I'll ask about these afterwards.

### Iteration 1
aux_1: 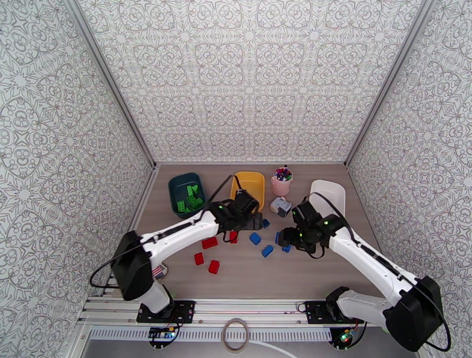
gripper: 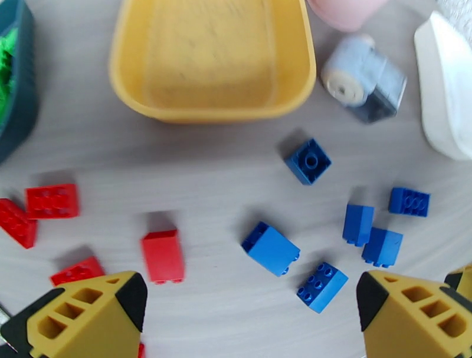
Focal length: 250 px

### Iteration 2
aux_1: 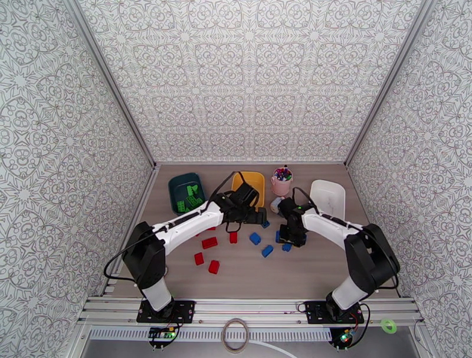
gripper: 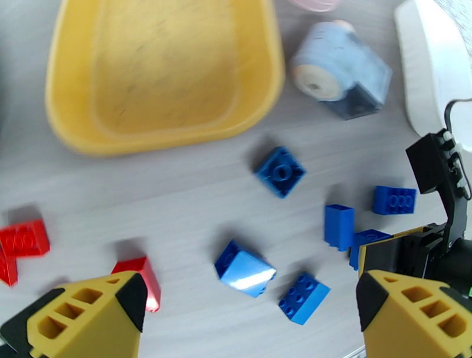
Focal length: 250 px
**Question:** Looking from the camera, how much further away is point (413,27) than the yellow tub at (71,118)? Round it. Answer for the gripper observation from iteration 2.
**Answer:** 3in

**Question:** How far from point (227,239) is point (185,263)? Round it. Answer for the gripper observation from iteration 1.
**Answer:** 2in

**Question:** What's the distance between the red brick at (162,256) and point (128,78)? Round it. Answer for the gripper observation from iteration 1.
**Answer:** 6in

